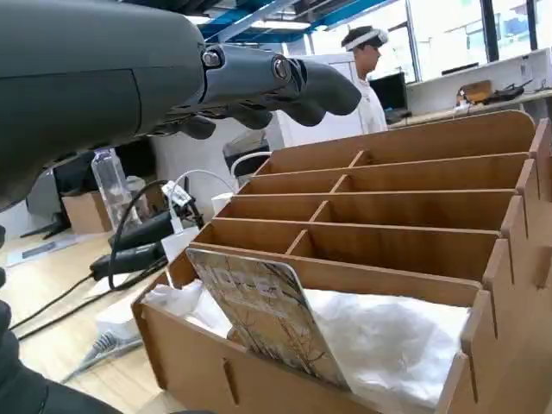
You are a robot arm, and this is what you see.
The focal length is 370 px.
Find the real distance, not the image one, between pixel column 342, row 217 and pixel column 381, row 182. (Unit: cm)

3.3 cm

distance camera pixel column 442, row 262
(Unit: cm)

17.0 cm

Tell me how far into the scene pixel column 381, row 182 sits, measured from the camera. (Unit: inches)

9.2 in

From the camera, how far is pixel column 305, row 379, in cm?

13.9 cm

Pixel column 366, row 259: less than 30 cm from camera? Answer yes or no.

yes

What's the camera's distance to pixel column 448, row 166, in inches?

8.0 in

